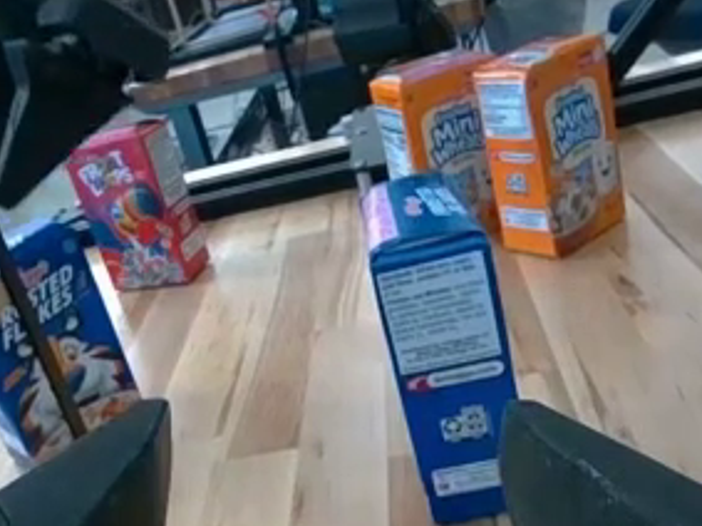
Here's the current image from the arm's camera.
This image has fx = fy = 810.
(1) For the blue box at [430, 259] to end up at the orange cereal box at [546, 102], does it shift right or left?
Solution: right
(2) From what you can see on screen, is the blue box at [430, 259] up or down from the orange cereal box at [546, 102]?
Solution: down
(3) The blue box at [430, 259] is the target. Does the orange cereal box at [546, 102] need to go farther from the camera or closer to it to reach it? Answer with one word.
Solution: closer
(4) Would a 10 cm gap between the fingers be too small for the blue box at [430, 259]? Reply YES or NO.
Solution: NO
